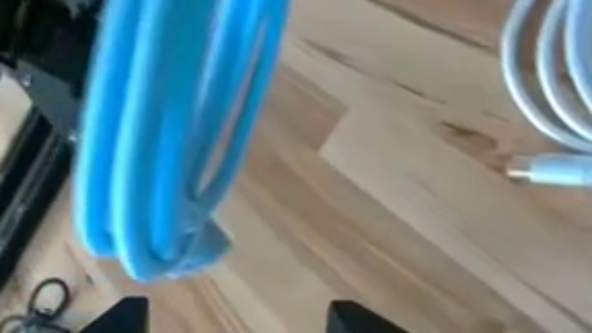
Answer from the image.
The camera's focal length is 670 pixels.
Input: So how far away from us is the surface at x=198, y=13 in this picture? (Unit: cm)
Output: 12.3 cm.
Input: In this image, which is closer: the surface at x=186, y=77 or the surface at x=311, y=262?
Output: The surface at x=186, y=77.
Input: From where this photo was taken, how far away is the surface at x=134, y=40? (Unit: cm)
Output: 12.2 cm.
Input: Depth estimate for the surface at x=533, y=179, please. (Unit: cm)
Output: 31.2 cm.
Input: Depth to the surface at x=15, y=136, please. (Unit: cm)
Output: 57.2 cm.
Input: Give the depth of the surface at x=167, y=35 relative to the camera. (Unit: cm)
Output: 12.0 cm.
